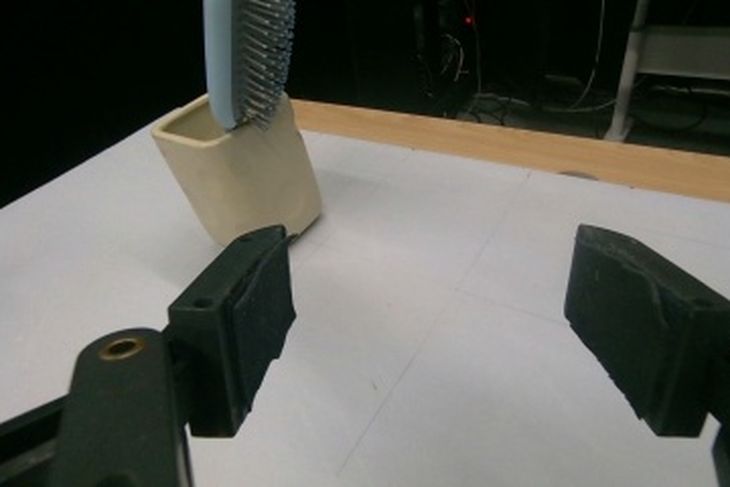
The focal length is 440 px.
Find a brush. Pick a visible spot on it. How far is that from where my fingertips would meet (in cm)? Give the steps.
Where the fingertips would meet: at (429, 277), depth ~ 11.2 cm
Brush: at (248, 25), depth ~ 23.3 cm
Forward = object depth - fingertip depth = 23.3 - 11.2 = 12.1 cm
Right of the fingertips ~ -8.6 cm
Down from the fingertips ~ -12.5 cm
Total distance = sqrt(forward**2 + right**2 + down**2) = sqrt(12.1**2 + (-8.6)**2 + (-12.5)**2) = 19.4 cm
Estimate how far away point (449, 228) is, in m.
0.341
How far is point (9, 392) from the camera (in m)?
0.289
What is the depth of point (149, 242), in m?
0.392
